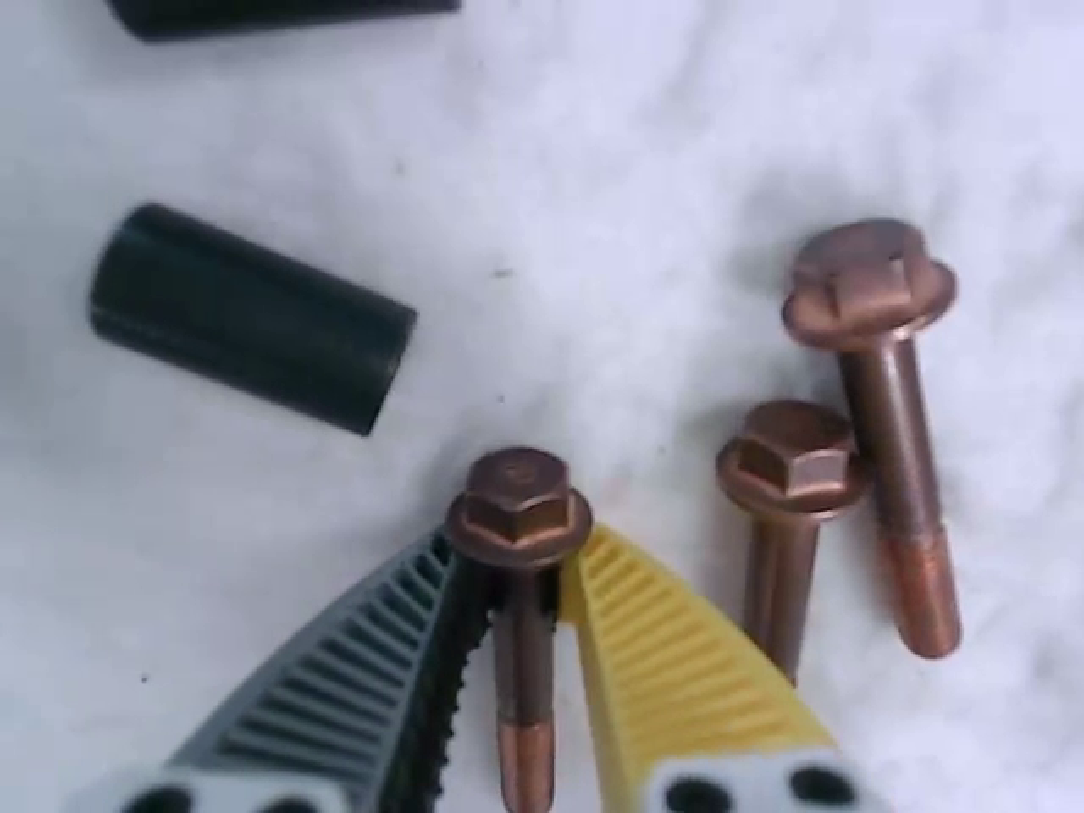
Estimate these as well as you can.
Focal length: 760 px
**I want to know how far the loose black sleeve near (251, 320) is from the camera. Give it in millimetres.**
106

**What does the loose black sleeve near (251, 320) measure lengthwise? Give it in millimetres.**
42

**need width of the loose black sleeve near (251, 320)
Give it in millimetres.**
20

